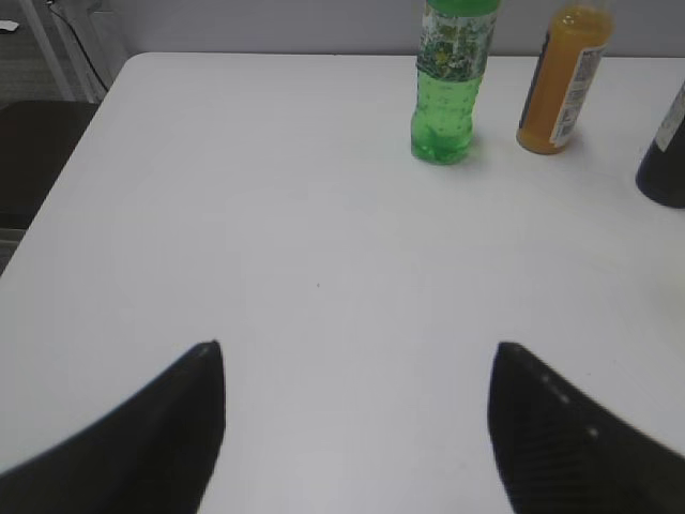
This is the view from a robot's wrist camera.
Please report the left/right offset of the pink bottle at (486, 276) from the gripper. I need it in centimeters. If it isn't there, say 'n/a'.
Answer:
n/a
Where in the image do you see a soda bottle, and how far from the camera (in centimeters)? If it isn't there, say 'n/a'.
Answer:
(448, 90), 42.9 cm
